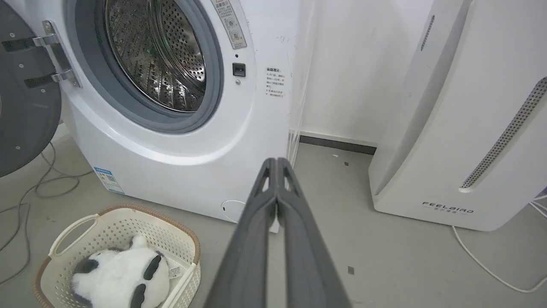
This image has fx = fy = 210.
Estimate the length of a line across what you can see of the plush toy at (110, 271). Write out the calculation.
Actual span ≈ 20.7 cm
Edge pixels: (74, 271), (168, 271)
Apparent span = 168 - 74 = 94 px
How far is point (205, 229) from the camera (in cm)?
64.7
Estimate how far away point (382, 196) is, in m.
0.67
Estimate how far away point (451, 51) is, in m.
0.42
